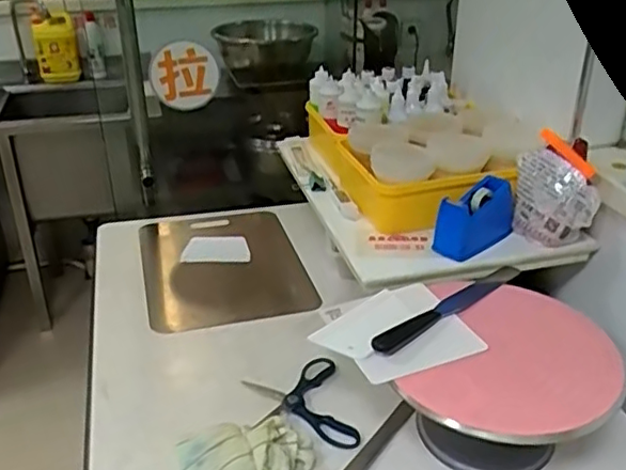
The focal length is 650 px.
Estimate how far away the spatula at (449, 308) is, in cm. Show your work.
Edge pixels: (374, 350), (511, 274)
Actual size ≈ 21.4 cm
Apparent size = √((511 - 374)² + (350 - 274)²) = 157 px
Distance = focal length × actual size / apparent size = 650 × 21.4 / 157 = 88.6 cm
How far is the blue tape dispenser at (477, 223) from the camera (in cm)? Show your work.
Edge pixels: (431, 247), (514, 203)
Actual size ≈ 14.5 cm
Apparent size = √((514 - 431)² + (247 - 203)²) = 94 px
Distance = focal length × actual size / apparent size = 650 × 14.5 / 94 = 100.3 cm
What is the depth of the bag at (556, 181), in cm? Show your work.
Edge pixels: (550, 129), (550, 247)
Actual size ≈ 18.4 cm
Apparent size = 247 - 129 = 118 px
Distance = focal length × actual size / apparent size = 650 × 18.4 / 118 = 101.4 cm
